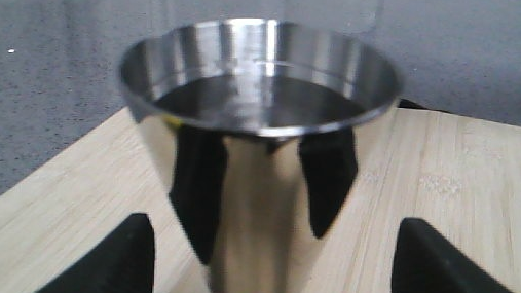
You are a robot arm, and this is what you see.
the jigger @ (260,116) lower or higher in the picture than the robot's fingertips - Higher.
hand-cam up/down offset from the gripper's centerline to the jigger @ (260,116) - 1.4 inches up.
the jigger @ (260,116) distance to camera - 3.7 inches.
